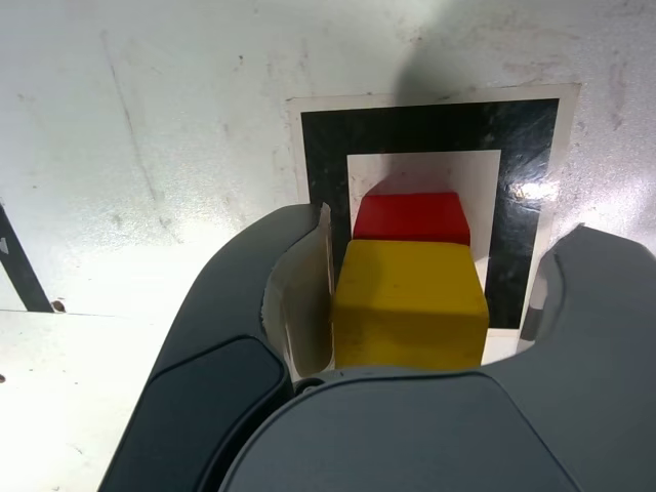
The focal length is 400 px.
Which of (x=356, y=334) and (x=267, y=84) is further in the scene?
(x=267, y=84)

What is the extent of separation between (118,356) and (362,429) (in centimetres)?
24.5

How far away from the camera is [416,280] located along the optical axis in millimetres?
115

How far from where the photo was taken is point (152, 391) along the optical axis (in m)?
0.07

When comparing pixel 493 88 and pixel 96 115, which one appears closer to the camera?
pixel 493 88

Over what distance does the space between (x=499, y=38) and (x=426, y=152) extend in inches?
1.83

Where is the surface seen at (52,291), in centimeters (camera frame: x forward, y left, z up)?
(23.7, 16.3, -2.7)

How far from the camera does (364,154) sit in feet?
0.55

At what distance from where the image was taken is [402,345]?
0.11m

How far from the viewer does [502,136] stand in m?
0.15

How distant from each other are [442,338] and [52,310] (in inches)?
9.54

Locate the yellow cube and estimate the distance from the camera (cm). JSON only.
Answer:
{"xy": [409, 302], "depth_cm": 10.7}

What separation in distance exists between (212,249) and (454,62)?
0.14 m

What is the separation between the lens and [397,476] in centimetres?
4.9

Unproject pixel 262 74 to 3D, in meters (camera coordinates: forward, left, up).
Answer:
(0.159, 0.025, 0.069)

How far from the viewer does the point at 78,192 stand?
0.20 meters

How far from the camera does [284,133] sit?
169 millimetres

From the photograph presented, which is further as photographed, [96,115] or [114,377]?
[114,377]
